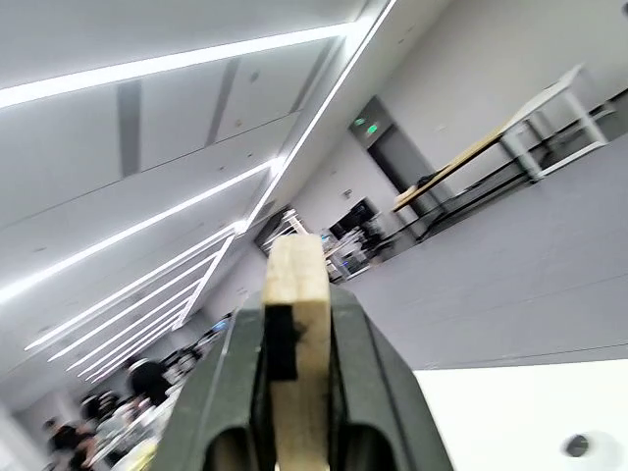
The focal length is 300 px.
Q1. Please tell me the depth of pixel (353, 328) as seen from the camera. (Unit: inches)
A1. The camera is 2.6 inches from pixel (353, 328).

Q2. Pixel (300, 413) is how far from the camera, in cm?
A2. Pixel (300, 413) sits about 6.8 centimeters away.

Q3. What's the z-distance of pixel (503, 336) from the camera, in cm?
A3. Approximately 139.0 centimeters.

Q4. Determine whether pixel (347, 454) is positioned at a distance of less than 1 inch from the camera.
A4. No.

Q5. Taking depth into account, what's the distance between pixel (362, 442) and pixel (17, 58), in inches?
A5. I'd say 83.2 inches.

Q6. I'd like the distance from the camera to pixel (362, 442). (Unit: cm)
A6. Roughly 5.5 centimeters.

